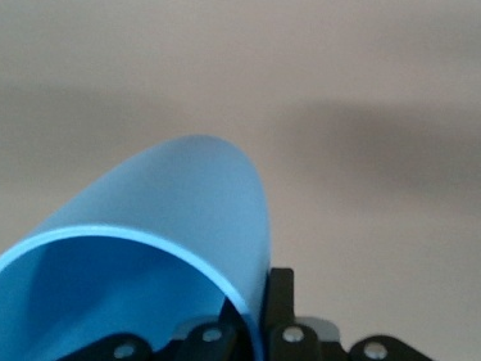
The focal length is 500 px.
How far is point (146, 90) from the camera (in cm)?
36.2
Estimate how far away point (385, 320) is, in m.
0.425
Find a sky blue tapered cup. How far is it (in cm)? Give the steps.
Pixel: (166, 238)
Endpoints: (5, 253), (264, 283)
Size in the image = sqrt((264 - 5)**2 + (283 - 253)**2) = 261 px
Actual size ~ 6.6 cm
Distance = focal length * actual size / size in the image = 500 * 6.6 / 261 = 12.6 cm
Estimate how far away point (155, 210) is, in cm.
12.7
